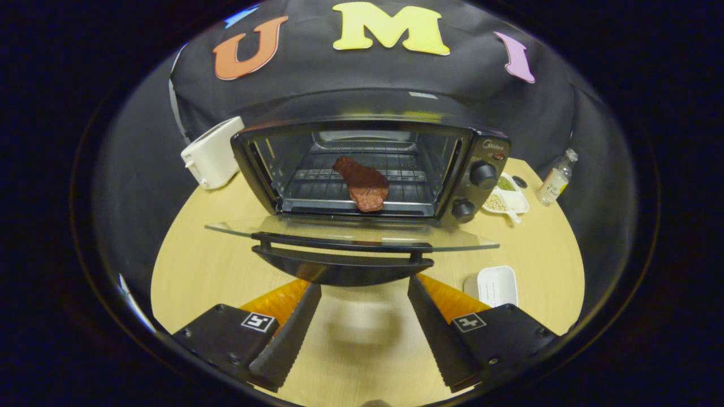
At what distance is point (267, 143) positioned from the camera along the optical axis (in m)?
0.223

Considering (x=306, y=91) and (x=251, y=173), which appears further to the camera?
(x=306, y=91)

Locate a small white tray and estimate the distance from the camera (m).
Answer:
(493, 285), 0.198 m

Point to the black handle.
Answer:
(342, 244)

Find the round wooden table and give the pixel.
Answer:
(192, 271)

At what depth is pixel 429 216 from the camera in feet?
0.899

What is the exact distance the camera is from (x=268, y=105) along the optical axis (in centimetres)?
45.7

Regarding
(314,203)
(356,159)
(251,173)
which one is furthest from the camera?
(356,159)

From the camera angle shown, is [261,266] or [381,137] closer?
[261,266]

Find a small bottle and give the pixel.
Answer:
(556, 179)

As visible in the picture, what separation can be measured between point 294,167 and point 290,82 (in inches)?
15.57

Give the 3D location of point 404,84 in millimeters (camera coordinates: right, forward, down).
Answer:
(115, 426, -429)

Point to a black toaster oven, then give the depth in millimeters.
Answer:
[481, 152], 163 millimeters

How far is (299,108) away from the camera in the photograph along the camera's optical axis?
0.220 metres

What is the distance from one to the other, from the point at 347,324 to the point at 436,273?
0.153 metres

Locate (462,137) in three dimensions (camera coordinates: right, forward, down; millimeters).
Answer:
(101, 160, -84)

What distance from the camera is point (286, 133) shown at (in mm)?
172

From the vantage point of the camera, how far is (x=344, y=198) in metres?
0.281

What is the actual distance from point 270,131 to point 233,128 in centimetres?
39.9

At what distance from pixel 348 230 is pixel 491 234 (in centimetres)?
26.8

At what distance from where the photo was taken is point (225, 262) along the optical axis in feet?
0.800

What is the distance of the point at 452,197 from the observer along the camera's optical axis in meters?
0.227

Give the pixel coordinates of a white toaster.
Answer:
(212,151)
